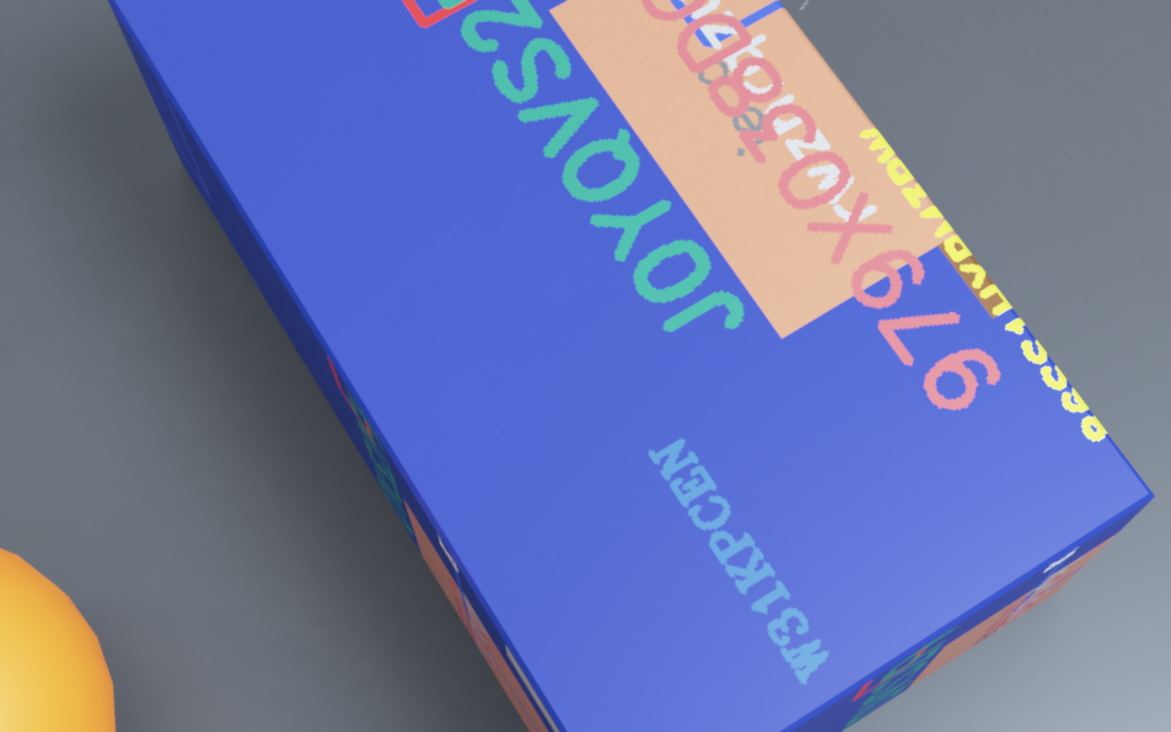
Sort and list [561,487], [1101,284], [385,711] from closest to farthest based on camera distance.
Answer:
[561,487] → [385,711] → [1101,284]

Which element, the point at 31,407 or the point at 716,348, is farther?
the point at 31,407

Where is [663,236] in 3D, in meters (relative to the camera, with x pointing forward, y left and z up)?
(0.288, -0.012, 0.020)

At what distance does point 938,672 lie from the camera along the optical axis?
12.89 inches

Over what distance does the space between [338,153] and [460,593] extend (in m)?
0.072

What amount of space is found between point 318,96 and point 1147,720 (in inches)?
6.95

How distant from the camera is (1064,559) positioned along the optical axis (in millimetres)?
279

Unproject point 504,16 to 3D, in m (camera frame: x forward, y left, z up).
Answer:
(0.302, 0.013, 0.056)

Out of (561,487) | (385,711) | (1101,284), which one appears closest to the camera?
(561,487)

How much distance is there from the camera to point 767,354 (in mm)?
282

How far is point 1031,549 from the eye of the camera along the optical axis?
27.1cm

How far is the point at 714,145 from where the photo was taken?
0.294 m

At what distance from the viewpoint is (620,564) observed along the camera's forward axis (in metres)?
0.271

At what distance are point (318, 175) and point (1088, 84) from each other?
16.1 cm

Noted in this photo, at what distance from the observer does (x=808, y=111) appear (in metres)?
0.296

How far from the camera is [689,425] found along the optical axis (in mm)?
278

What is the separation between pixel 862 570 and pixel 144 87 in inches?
7.09

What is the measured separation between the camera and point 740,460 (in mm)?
276

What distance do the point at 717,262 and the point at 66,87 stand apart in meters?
0.151

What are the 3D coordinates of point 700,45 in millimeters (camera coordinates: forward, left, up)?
(300, -18, 51)

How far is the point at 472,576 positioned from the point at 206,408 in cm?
9.4

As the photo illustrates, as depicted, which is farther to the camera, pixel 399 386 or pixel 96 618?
pixel 96 618
